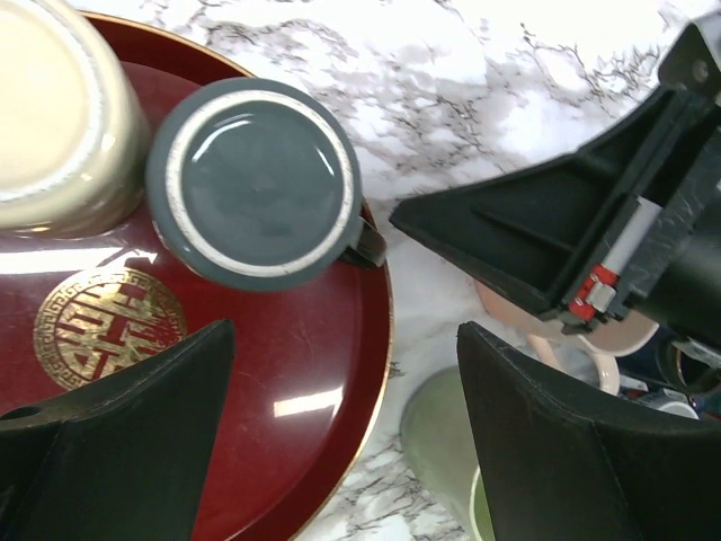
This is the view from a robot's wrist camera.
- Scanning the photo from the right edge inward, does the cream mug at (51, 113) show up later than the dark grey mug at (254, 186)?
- Yes.
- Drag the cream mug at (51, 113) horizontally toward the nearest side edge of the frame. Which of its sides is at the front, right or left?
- Left.
